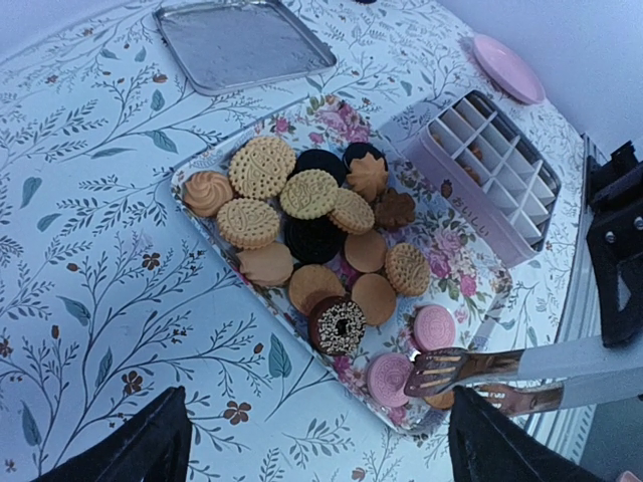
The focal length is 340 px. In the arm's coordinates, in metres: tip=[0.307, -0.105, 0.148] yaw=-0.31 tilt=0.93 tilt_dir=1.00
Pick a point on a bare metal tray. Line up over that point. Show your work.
Bare metal tray: pixel (235, 39)
Where the gripper would land: (252, 395)
Error right in the image ≈ -0.058 m
Error up in the image ≈ 0.382 m
Image right, in the arm's axes = (cos(yaw), sin(yaw)) = (cos(-0.31), sin(-0.31)) = (0.952, -0.305)
Image up, in the arm's axes = (-sin(yaw), cos(yaw)) = (0.305, 0.952)
Move = error right × image right + error up × image up = -0.058 × (0.952, -0.305) + 0.382 × (0.305, 0.952) = (0.061, 0.381) m
Goal = tip + move = (0.307, -0.105) + (0.061, 0.381) = (0.368, 0.276) m
Length of the move = √(0.061² + 0.381²) = 0.386 m
Lined up to begin with (within 0.02 m)? 0.386 ≥ 0.02, so no
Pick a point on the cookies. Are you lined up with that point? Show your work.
Cookies: pixel (312, 239)
Where the gripper would land: (252, 395)
Error right in the image ≈ 0.038 m
Error up in the image ≈ 0.119 m
Image right, in the arm's axes = (cos(yaw), sin(yaw)) = (cos(-0.31), sin(-0.31)) = (0.952, -0.305)
Image up, in the arm's axes = (-sin(yaw), cos(yaw)) = (0.305, 0.952)
Move = error right × image right + error up × image up = 0.038 × (0.952, -0.305) + 0.119 × (0.305, 0.952) = (0.072, 0.102) m
Goal = tip + move = (0.307, -0.105) + (0.072, 0.102) = (0.379, -0.003) m
Length of the move = √(0.072² + 0.102²) = 0.125 m
Lined up (within 0.02 m)? 0.125 ≥ 0.02, so no
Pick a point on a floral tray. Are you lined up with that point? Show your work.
Floral tray: pixel (470, 287)
Where the gripper would land: (252, 395)
Error right in the image ≈ 0.209 m
Error up in the image ≈ 0.097 m
Image right, in the arm's axes = (cos(yaw), sin(yaw)) = (cos(-0.31), sin(-0.31)) = (0.952, -0.305)
Image up, in the arm's axes = (-sin(yaw), cos(yaw)) = (0.305, 0.952)
Move = error right × image right + error up × image up = 0.209 × (0.952, -0.305) + 0.097 × (0.305, 0.952) = (0.229, 0.029) m
Goal = tip + move = (0.307, -0.105) + (0.229, 0.029) = (0.536, -0.076) m
Length of the move = √(0.229² + 0.029²) = 0.231 m
Lined up (within 0.02 m)? 0.231 ≥ 0.02, so no
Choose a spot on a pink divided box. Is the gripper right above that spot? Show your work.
Pink divided box: pixel (486, 206)
Where the gripper would land: (252, 395)
Error right in the image ≈ 0.206 m
Error up in the image ≈ 0.165 m
Image right, in the arm's axes = (cos(yaw), sin(yaw)) = (cos(-0.31), sin(-0.31)) = (0.952, -0.305)
Image up, in the arm's axes = (-sin(yaw), cos(yaw)) = (0.305, 0.952)
Move = error right × image right + error up × image up = 0.206 × (0.952, -0.305) + 0.165 × (0.305, 0.952) = (0.246, 0.094) m
Goal = tip + move = (0.307, -0.105) + (0.246, 0.094) = (0.553, -0.011) m
Length of the move = √(0.246² + 0.094²) = 0.263 m
Lined up (within 0.02 m)? 0.263 ≥ 0.02, so no
